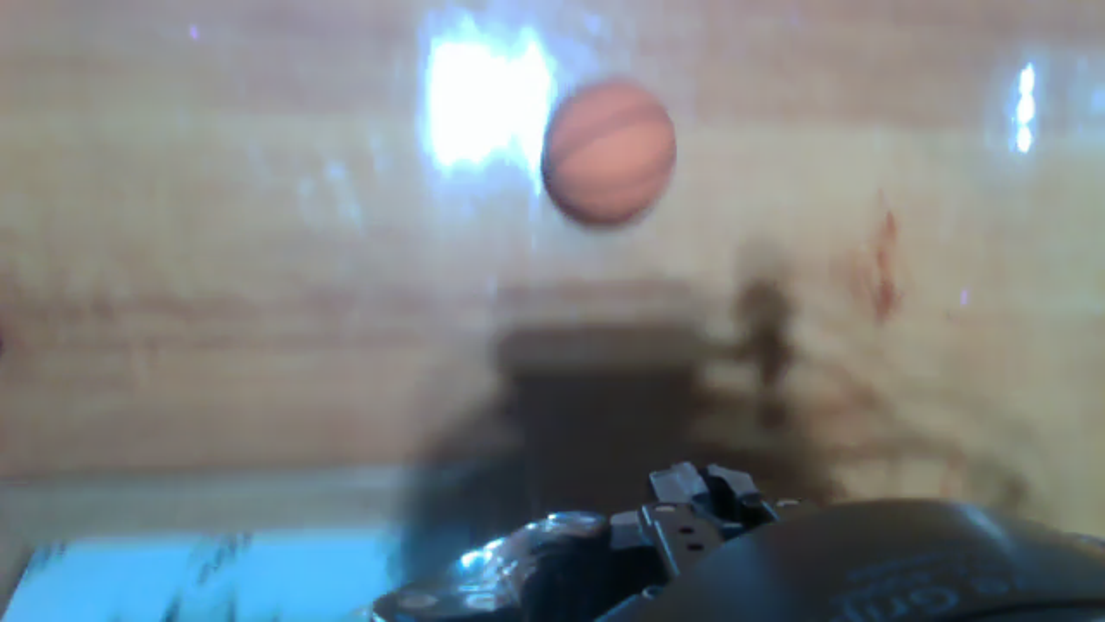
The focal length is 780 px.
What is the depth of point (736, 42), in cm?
37.8
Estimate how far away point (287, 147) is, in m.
0.372
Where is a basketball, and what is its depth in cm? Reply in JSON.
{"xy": [608, 158], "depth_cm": 32.5}
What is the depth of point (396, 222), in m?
0.379
